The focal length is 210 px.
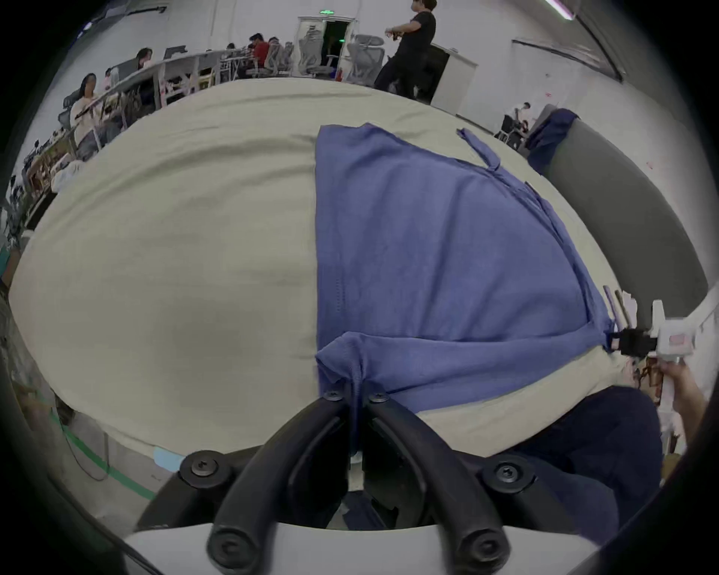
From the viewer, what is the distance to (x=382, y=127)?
33.9 centimetres

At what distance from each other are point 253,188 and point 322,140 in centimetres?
13.0

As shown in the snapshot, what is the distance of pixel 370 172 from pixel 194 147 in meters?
0.250

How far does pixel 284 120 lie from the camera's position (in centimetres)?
27.2

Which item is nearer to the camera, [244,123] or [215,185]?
[215,185]

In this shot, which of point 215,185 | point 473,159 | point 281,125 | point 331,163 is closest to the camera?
point 215,185

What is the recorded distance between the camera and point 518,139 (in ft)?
12.819

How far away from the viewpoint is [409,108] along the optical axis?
0.572 metres

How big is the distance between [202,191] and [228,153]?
7.8 centimetres

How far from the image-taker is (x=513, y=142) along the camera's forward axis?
13.290ft

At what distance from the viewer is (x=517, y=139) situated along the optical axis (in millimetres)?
3927

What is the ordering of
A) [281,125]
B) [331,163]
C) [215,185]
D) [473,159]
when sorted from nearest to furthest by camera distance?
[215,185] < [331,163] < [281,125] < [473,159]

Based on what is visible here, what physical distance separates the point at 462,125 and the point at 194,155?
1.079m

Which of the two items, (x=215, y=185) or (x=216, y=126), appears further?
(x=216, y=126)

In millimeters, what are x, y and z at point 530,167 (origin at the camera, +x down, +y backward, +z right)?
(-672, -799, 948)

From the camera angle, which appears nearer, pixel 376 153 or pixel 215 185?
pixel 215 185

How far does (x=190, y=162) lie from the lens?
174 millimetres

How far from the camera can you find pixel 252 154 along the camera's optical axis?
199mm

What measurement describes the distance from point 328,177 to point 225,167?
0.387ft

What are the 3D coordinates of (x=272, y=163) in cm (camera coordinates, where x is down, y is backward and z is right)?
(-13.8, -19.5, -9.5)

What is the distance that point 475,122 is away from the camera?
5.012m

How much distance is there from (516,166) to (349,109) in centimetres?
68.1

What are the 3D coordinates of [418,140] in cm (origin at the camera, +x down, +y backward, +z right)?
(-29.6, -34.7, 11.7)
